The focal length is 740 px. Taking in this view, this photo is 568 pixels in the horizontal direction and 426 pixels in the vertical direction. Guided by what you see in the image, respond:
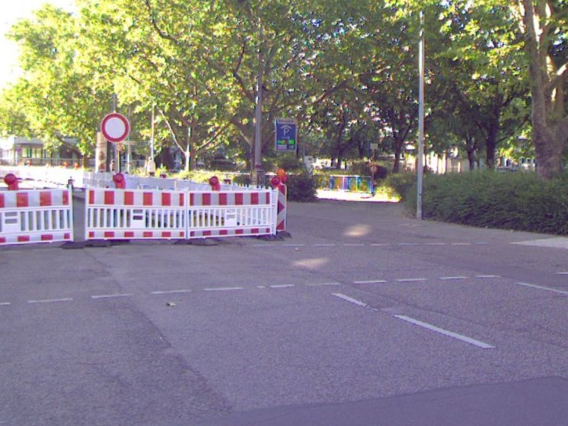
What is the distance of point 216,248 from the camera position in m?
13.6

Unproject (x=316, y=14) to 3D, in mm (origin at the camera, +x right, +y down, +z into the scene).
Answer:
(1336, -7821, 29742)

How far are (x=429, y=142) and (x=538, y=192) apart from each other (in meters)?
57.5

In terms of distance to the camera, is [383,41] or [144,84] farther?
[144,84]

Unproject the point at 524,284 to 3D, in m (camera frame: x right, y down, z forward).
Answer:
(3.21, 0.91, 9.97)

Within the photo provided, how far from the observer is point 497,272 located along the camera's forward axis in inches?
439

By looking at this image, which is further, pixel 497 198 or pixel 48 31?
pixel 48 31

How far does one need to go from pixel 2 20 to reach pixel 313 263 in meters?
72.5

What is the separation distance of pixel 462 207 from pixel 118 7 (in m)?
20.1

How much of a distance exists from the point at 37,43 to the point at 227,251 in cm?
6338

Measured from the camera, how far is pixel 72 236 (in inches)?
650

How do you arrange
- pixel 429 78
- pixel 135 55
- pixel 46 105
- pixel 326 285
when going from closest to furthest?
pixel 326 285 < pixel 429 78 < pixel 135 55 < pixel 46 105

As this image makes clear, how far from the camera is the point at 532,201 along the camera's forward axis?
18618mm

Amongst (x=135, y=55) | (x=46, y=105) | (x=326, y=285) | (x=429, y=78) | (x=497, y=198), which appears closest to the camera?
(x=326, y=285)

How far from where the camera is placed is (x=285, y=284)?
9629 millimetres

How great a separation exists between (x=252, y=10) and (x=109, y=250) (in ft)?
61.4

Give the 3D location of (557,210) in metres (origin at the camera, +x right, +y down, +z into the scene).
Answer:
(6.74, -0.09, 18.23)

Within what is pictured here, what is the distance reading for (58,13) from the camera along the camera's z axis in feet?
236

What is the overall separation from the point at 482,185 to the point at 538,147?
1836mm

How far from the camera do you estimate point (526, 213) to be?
62.2 ft

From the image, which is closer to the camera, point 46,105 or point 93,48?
point 93,48

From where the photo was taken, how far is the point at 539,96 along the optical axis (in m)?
19.6

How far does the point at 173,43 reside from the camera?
32.4m
